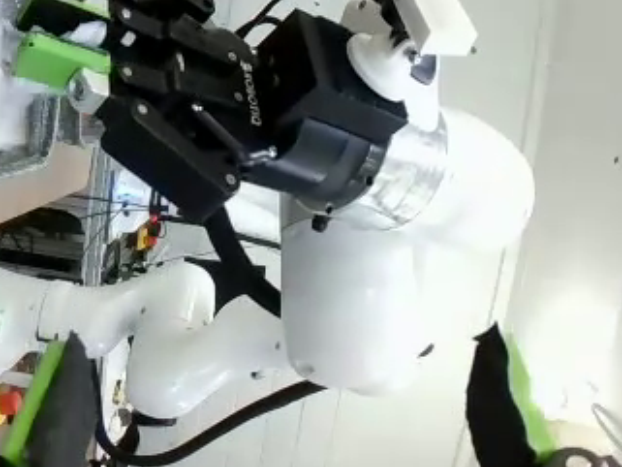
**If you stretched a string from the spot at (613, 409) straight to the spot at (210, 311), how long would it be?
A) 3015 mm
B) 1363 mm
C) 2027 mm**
C

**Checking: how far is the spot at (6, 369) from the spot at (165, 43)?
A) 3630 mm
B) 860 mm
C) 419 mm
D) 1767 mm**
B

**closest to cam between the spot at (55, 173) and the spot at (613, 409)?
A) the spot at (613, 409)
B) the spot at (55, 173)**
B

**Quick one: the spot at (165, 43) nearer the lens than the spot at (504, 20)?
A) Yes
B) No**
A

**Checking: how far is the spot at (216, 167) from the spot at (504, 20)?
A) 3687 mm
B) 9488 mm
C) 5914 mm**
A

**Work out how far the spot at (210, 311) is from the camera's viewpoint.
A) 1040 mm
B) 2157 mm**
A

